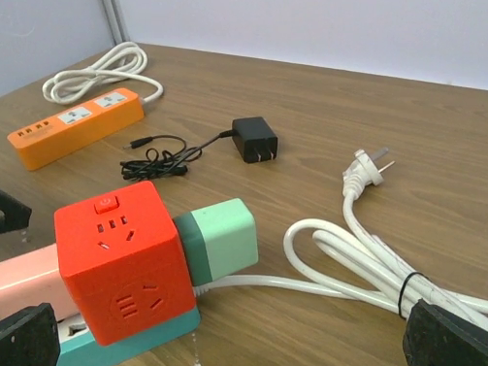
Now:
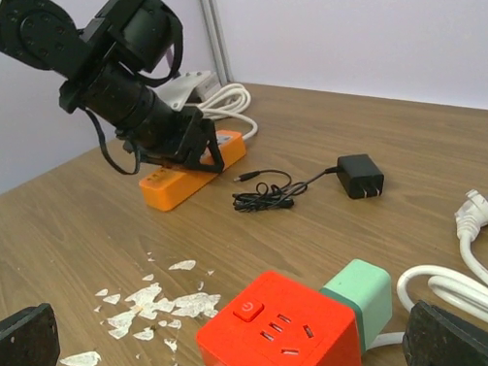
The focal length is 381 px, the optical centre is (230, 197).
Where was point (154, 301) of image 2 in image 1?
hidden
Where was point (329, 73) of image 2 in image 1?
[229, 34]
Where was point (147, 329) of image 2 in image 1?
hidden
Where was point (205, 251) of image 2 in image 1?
hidden
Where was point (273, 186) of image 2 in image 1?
[164, 152]
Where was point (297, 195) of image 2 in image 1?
[191, 161]
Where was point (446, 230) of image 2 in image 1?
[336, 191]
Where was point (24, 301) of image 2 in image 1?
out of view
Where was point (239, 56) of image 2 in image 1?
[134, 14]
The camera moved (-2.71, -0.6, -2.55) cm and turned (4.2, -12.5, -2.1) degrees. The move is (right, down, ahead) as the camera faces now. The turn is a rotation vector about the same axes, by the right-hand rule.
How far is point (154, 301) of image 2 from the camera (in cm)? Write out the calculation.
Match in image 1: hidden, so can't triangulate
Estimated depth ≈ 34.2 cm
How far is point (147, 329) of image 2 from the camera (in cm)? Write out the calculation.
Match in image 1: hidden, so can't triangulate
Estimated depth ≈ 31.6 cm
